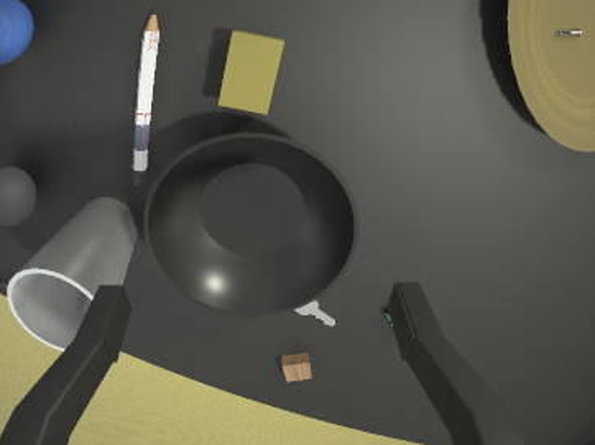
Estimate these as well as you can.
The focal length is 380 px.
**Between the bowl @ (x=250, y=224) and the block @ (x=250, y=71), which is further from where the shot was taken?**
The bowl, it's more distant.

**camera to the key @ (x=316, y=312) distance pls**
It's about 0.316 m away.

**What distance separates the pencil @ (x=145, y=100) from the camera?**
The pencil @ (x=145, y=100) sits about 0.211 m away.

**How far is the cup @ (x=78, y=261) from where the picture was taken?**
0.178 m from the camera.

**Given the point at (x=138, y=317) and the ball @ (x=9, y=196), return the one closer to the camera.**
I'd say the ball @ (x=9, y=196).

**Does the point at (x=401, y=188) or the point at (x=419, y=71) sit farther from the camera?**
That would be the point at (x=401, y=188).

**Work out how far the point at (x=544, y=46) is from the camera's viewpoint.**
Looks like 0.209 m.

